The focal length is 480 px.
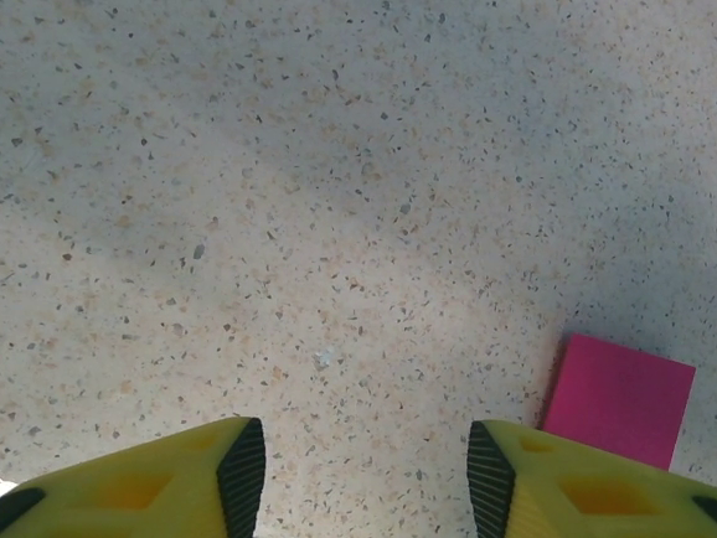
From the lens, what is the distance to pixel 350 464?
202 mm

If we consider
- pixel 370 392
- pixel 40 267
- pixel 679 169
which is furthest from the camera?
pixel 679 169

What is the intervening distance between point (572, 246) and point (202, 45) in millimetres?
192

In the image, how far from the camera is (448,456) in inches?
8.73

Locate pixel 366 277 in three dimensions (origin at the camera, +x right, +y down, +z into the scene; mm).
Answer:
(3, 3, 200)

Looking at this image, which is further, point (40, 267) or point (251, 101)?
point (251, 101)

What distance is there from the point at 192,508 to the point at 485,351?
184 mm

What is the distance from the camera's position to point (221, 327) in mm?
178

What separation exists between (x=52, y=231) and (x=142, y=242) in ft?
0.088

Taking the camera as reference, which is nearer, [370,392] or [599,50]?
[370,392]

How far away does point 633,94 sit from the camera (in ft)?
0.835

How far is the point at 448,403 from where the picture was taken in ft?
0.721

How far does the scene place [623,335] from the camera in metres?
0.263

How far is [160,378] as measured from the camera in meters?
0.171

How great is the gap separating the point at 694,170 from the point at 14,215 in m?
0.332

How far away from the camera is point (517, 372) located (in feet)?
0.770

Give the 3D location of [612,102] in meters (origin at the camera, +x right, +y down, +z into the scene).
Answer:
(0.132, -0.087, 0.249)

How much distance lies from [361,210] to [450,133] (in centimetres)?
5.5

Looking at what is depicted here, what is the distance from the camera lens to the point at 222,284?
177 millimetres

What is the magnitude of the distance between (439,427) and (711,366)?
0.198 meters

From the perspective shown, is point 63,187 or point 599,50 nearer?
point 63,187

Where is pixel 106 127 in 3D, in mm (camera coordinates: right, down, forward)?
(-84, -47, 159)

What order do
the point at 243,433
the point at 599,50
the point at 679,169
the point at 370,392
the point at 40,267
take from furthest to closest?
the point at 679,169
the point at 599,50
the point at 370,392
the point at 40,267
the point at 243,433
